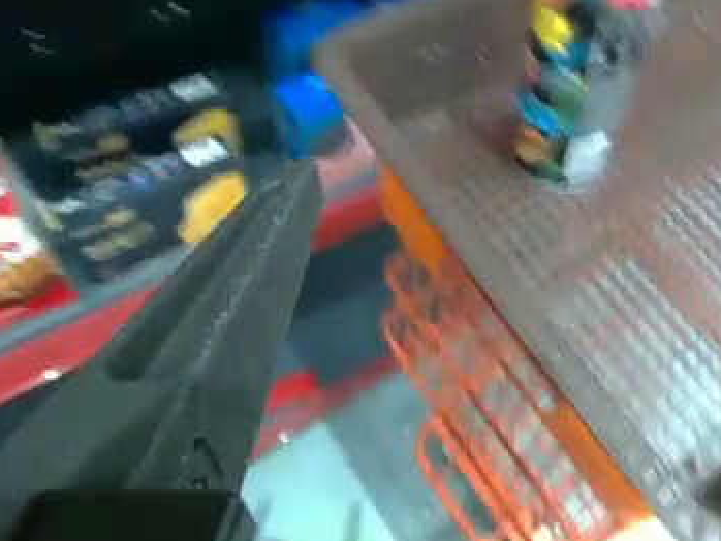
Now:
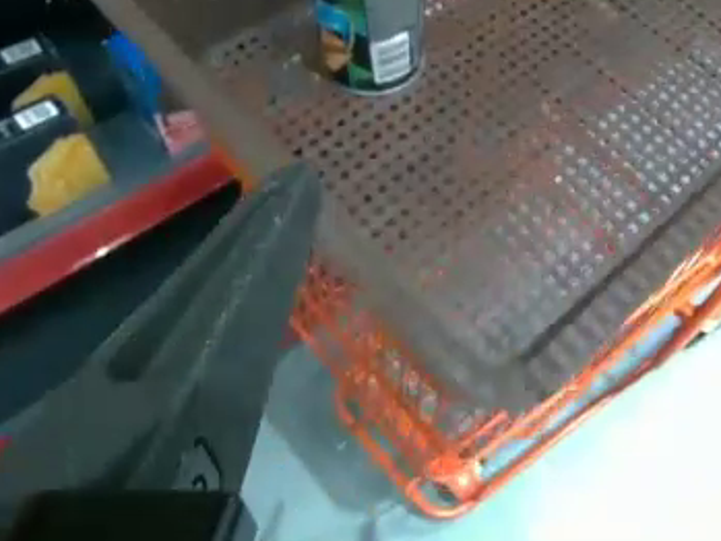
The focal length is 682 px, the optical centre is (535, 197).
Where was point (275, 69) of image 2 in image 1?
[461, 146]
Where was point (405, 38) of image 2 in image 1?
[603, 143]
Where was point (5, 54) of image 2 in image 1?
[178, 90]
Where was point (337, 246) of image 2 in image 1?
[557, 361]
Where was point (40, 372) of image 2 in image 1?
hidden
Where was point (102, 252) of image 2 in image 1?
hidden
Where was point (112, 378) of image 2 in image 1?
on the gripper
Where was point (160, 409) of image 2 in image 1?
on the gripper
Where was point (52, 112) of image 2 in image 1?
[218, 151]
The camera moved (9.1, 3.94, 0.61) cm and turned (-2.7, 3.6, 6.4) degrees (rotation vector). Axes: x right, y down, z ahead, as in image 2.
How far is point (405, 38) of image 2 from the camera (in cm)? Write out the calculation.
Same point in image 1: (603, 143)
Lens distortion: small
Without the rotation = (603, 143) rotated by (2.7, -3.6, -6.4) degrees = (552, 106)
Disparity in x = 552 - 405 = 147 px
Pixels from centre = 552 - 535 = 17 px
Depth = (focal length × move right - pixels from centre × move ahead) / disparity = (682 × 9.1 - 17 × 0.61) / 147 = (6206.2 - 10.37) / 147 = 6195.83 / 147 = 42.1 cm
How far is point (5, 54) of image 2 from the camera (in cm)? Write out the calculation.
Same point in image 1: (178, 90)
Lens distortion: small
Without the rotation = (178, 90) rotated by (2.7, -3.6, -6.4) degrees = (106, 97)
Disparity in x = 106 - 5 = 101 px
Pixels from centre = 106 - 535 = -429 px
Depth = (focal length × move right - pixels from centre × move ahead) / disparity = (682 × 9.1 - (-429) × 0.61) / 101 = (6206.2 - (-261.69)) / 101 = 6467.89 / 101 = 64.0 cm
